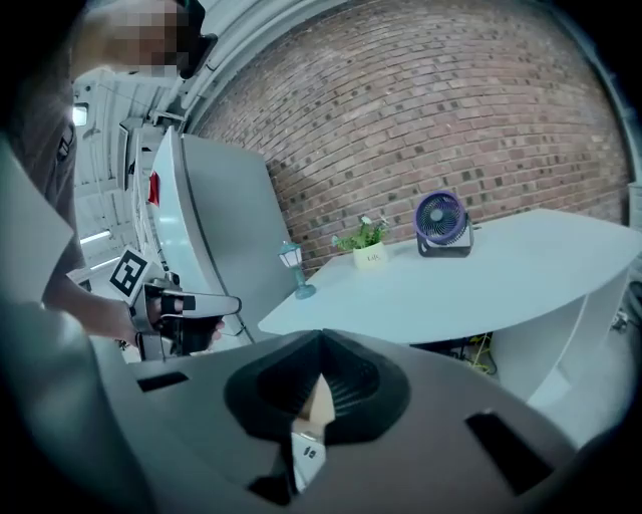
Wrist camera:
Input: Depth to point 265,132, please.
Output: About 0.808 meters.
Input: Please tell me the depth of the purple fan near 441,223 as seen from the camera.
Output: About 0.352 meters.
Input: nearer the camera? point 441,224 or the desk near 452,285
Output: The desk near 452,285.
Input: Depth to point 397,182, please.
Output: About 0.632 meters.
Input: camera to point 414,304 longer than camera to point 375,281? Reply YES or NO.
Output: NO.
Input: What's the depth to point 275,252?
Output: About 0.759 meters.
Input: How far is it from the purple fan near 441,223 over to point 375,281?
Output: About 0.251 meters.
